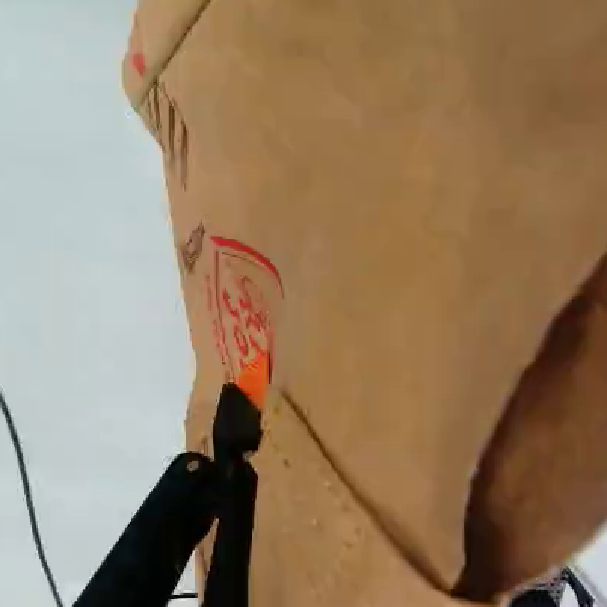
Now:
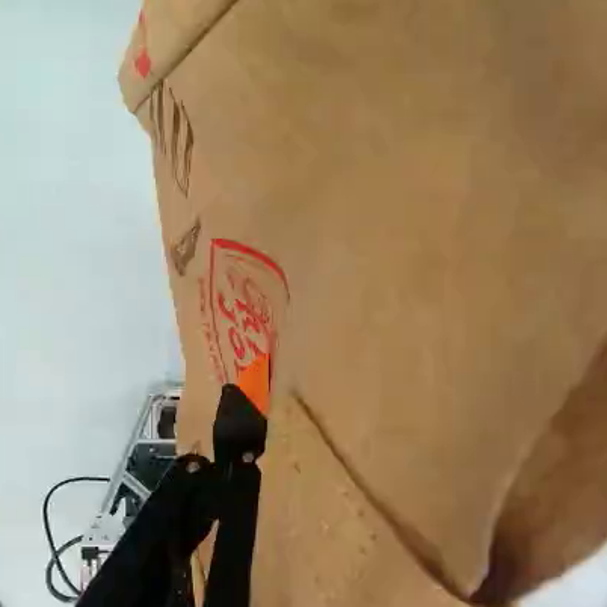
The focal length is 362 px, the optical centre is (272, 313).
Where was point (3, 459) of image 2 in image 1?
[87, 514]
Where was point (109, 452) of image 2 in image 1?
hidden
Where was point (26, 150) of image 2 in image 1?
[94, 177]
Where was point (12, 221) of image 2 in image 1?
[84, 258]
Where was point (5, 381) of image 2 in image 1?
[85, 431]
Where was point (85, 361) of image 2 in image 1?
[165, 410]
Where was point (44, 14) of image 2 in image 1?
[105, 19]
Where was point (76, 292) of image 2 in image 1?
[153, 333]
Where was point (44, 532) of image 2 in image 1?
hidden
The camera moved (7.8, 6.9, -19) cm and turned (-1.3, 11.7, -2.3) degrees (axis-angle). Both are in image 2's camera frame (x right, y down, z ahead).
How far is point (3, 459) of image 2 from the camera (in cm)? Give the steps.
In image 1: (87, 514)
Lens distortion: small
With the camera's turn undone = (87, 514) rotated by (1.3, -11.7, 2.3) degrees = (-25, 521)
Parallax in y = 521 - 459 = 62 px
Pixels from centre = 521 - 313 = 208 px
Depth = (focal length × move down - pixels from centre × move ahead) / parallax = (362 × 6.9 - 208 × (-19)) / 62 = (2497.8 - (-3952)) / 62 = 6449.8 / 62 = 104.0 cm
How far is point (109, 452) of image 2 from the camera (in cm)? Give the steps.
In image 1: hidden, so can't triangulate
Estimated depth ≈ 108.0 cm
